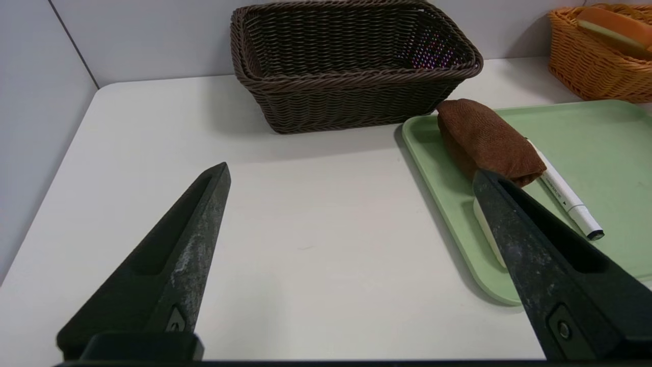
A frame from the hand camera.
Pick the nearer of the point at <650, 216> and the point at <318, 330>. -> the point at <318, 330>
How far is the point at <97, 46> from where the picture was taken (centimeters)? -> roughly 46.9 cm
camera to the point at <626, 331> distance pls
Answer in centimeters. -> roughly 6.1 cm
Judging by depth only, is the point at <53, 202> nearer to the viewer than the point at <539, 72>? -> yes
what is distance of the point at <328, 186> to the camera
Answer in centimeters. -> roughly 38.4 cm
